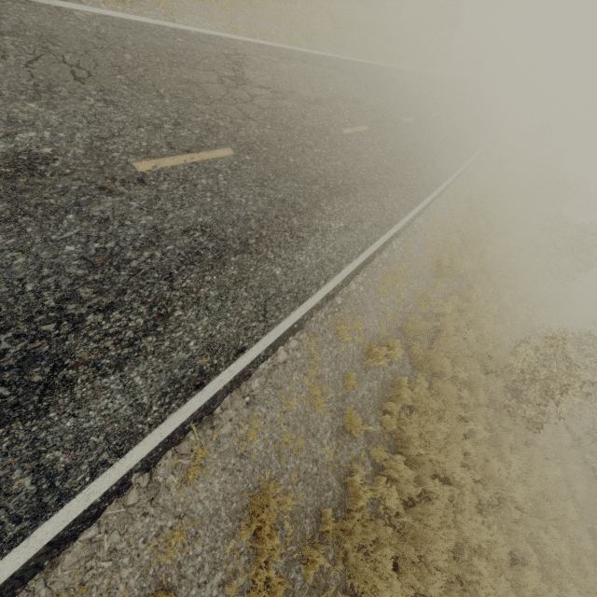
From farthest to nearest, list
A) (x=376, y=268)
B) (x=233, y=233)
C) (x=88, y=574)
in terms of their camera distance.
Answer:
(x=376, y=268) > (x=233, y=233) > (x=88, y=574)

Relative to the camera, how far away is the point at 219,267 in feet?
17.0

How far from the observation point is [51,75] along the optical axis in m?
4.77

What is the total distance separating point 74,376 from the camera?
3.48 meters

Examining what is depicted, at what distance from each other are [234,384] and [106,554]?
7.54ft

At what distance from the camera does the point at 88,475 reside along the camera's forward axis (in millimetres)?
3271

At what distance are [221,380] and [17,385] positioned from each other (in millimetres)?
2293

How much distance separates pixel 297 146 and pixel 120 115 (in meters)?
4.24

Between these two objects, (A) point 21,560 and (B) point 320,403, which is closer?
(A) point 21,560

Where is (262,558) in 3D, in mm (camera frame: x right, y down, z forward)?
(-471, 3405, 3912)

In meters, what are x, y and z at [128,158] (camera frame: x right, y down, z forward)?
(-2.82, -2.32, 4.94)

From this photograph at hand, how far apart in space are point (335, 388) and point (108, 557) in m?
4.01

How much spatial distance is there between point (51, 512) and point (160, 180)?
4701mm

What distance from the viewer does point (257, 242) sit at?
592cm

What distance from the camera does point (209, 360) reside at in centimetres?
452

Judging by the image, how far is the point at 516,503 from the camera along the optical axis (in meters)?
8.05

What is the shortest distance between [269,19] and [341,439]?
545 inches

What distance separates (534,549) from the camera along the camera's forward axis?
24.8 ft

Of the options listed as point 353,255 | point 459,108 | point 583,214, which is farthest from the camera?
point 583,214

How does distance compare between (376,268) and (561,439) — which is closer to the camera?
(376,268)

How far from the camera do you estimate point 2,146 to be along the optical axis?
393cm

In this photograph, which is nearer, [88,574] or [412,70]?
[88,574]
